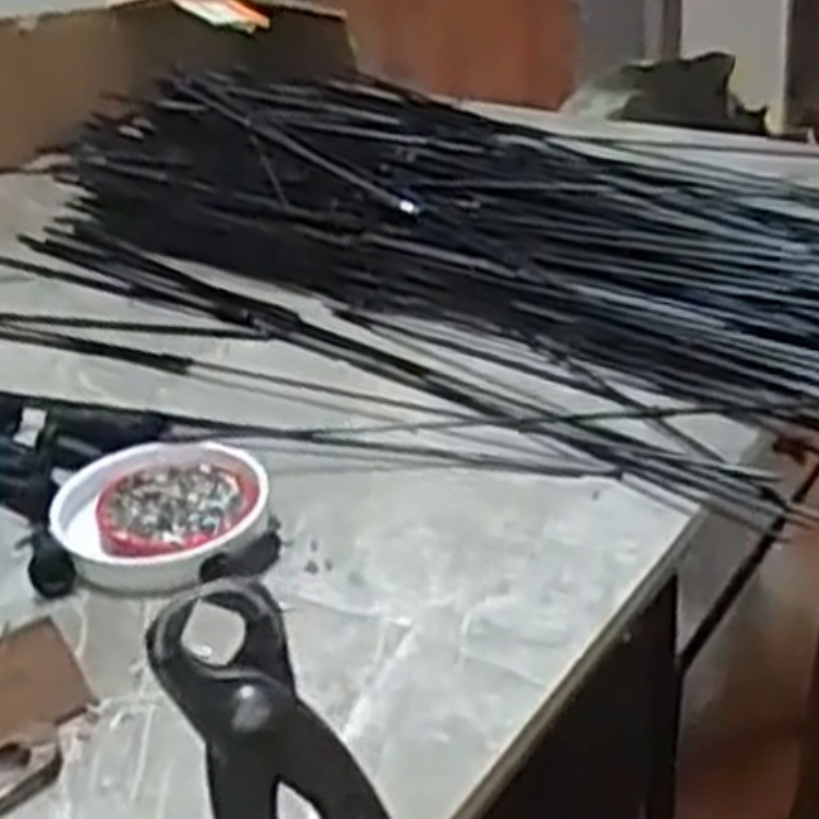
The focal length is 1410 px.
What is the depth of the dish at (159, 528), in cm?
59.0
